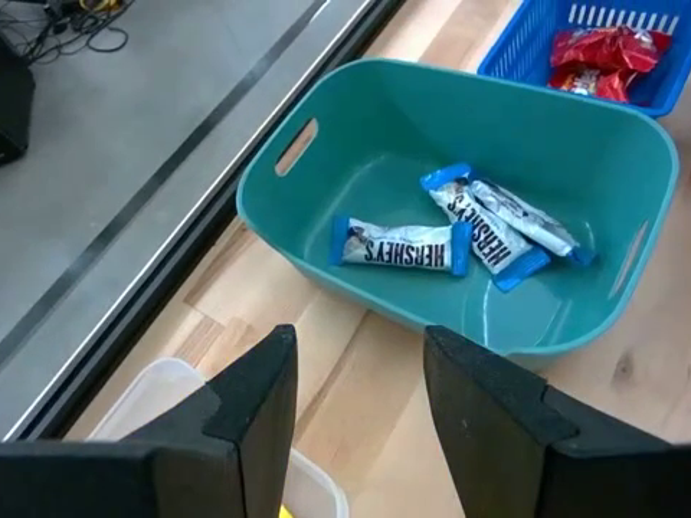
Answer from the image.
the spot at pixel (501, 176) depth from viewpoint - 12.4 in.
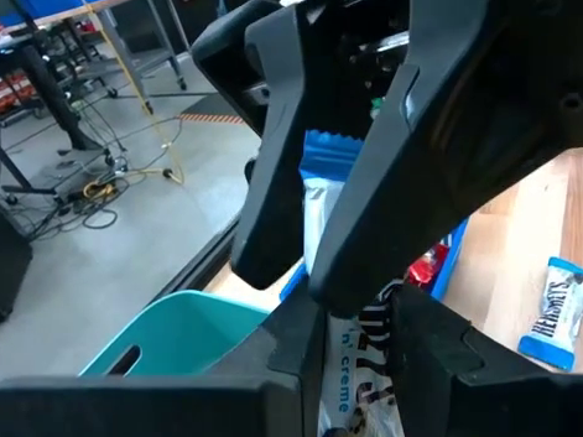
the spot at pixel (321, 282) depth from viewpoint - 2.9 in.
